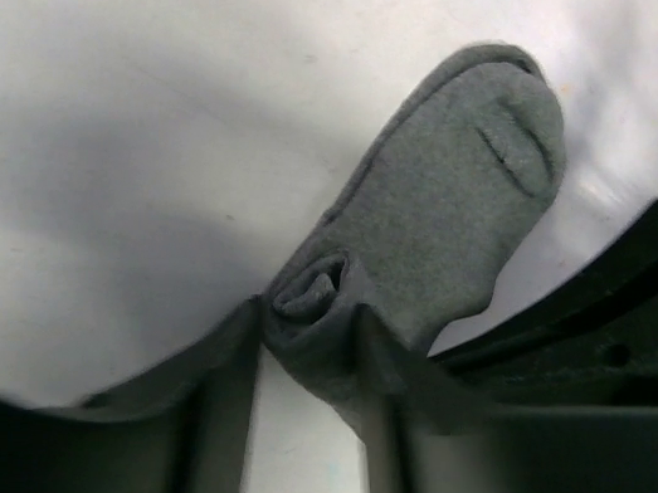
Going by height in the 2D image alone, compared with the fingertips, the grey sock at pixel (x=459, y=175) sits higher.
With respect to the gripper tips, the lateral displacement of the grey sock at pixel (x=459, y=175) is 53 millimetres right.
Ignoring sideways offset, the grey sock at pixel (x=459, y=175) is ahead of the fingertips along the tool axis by 53 millimetres.
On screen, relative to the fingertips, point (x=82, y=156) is higher.
